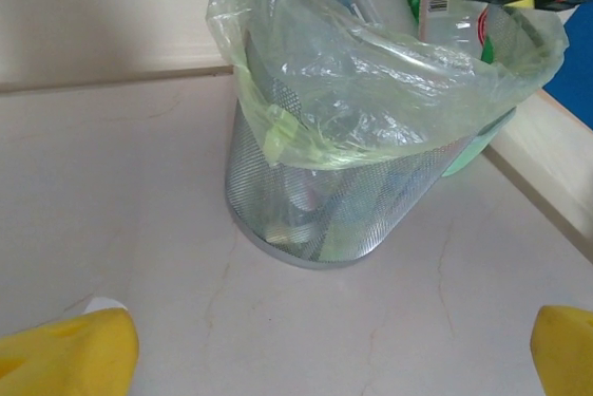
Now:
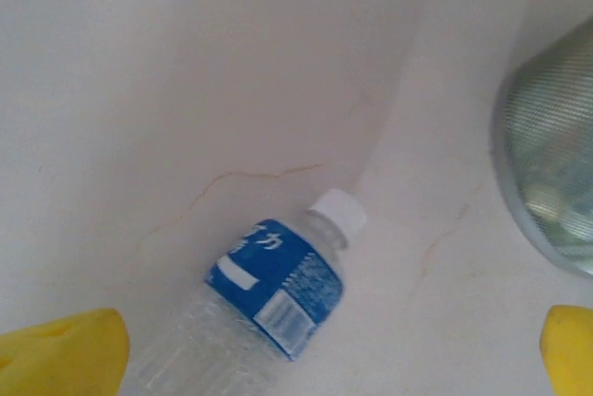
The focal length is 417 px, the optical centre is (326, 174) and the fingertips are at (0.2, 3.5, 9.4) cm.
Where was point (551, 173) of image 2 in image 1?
[265, 215]
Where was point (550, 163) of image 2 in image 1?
[260, 209]
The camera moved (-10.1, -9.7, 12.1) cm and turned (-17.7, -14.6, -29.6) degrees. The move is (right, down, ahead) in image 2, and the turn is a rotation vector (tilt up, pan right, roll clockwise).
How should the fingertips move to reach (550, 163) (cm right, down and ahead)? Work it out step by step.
Same point in image 1: (260, 209)
Lens distortion: small
With the camera's turn undone = (260, 209) rotated by (17.7, 14.6, 29.6) degrees = (387, 73)
Shift in x = 387 - 550 = -163 px
Pixels from centre = 387 - 326 = 61 px
Depth = (focal length * move right - pixels from centre * move ahead) / shift = (417 * (-10.1) - 61 * 12.1) / (-163) = (-4211.7 - 738.1) / (-163) = -4949.8 / (-163) = 30.4 cm
Right of the camera ~ 16.5 cm
Down from the camera ~ -0.9 cm
Offset = (right, down, depth) - fingertips = (16.5, -0.9, 30.4) - (0.2, 3.5, 9.4) = (16.3, -4.4, 21.0) cm
Between the fingers? no
